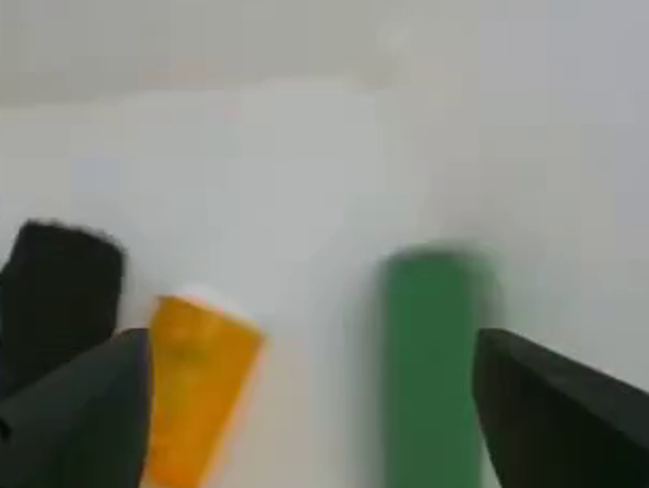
Input: Depth estimate for the surface at (509, 423), please. No need to be exact. Tell me briefly.
Output: I'd say 10 centimetres.
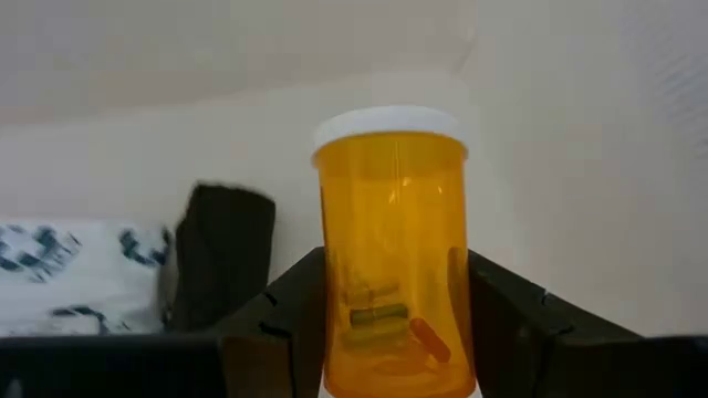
Input: Depth estimate for the surface at (42, 231), please. No need to be exact. Tell me briefly.
Output: I'd say 15 centimetres.
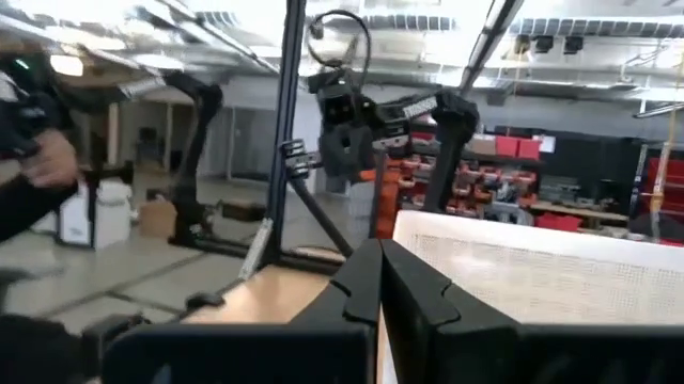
Input: Depth estimate for the surface at (95, 228), please. No need to be exact. Tell me briefly.
Output: I'd say 272 centimetres.
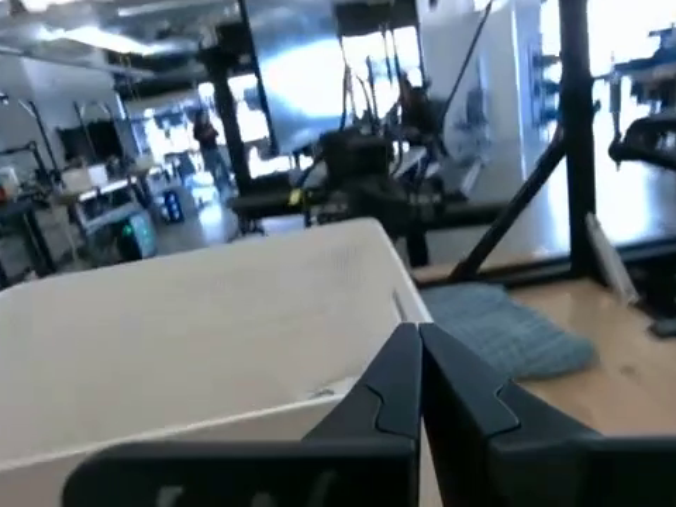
Input: Depth estimate for the surface at (179, 188), please. No need to be exact. Tell me briefly.
Output: I'd say 423 centimetres.
